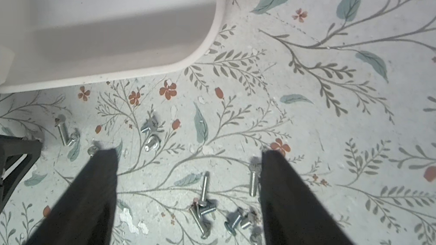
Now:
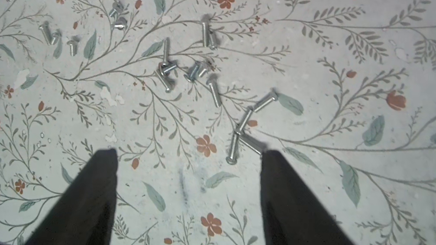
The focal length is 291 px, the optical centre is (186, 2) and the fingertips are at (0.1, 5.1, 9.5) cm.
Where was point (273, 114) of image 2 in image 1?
out of view
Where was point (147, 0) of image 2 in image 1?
[187, 123]
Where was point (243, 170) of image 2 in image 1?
out of view
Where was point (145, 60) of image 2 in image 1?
[177, 190]
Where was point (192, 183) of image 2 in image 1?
out of view
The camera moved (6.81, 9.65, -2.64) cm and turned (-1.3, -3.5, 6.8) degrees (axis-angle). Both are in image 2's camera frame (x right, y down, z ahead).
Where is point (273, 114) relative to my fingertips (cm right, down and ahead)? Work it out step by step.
Match in image 1: out of view, so can't triangulate
Depth by eye: about 24.4 cm
Right of the camera: about 7.3 cm
Down from the camera: about 8.8 cm
From the fingertips = (right, down, depth) - fingertips = (7.3, 8.8, 24.4) - (0.1, 5.1, 9.5) = (7.2, 3.7, 14.9) cm
Between the fingers? no
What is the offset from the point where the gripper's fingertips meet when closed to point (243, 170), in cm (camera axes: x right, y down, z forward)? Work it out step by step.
Match in image 1: out of view, so can't triangulate
Depth by eye: about 25.2 cm
Right of the camera: about 5.0 cm
Down from the camera: about 13.6 cm
From the fingertips = (right, down, depth) - fingertips = (5.0, 13.6, 25.2) - (0.1, 5.1, 9.5) = (4.9, 8.5, 15.7) cm
Between the fingers? no
